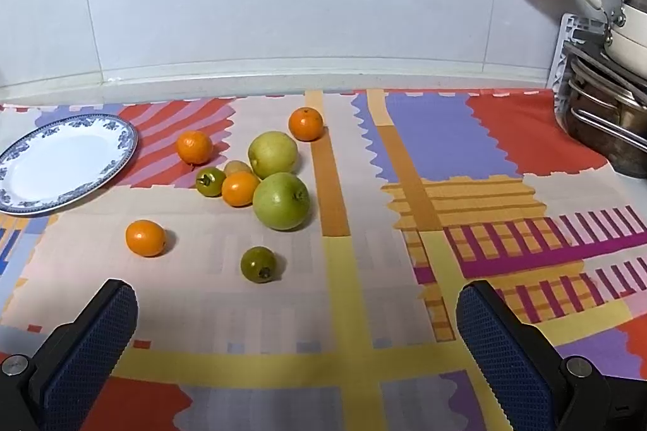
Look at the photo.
Sliding the green fruit at pixel (282, 204) over to the patterned cloth at pixel (321, 409) would move it in the image in this vertical direction: down.
Looking at the image, the blue-rimmed white plate at pixel (68, 158) is positioned relative to the patterned cloth at pixel (321, 409) in this vertical direction: up.
The horizontal direction the blue-rimmed white plate at pixel (68, 158) must move in the image to reach the green fruit at pixel (282, 204) is right.
Left/right direction to push the patterned cloth at pixel (321, 409) to the blue-rimmed white plate at pixel (68, 158): left.
Relative to the blue-rimmed white plate at pixel (68, 158), the patterned cloth at pixel (321, 409) in camera depth is closer.
The depth of the patterned cloth at pixel (321, 409) relative to the green fruit at pixel (282, 204), from the camera's perspective: closer.
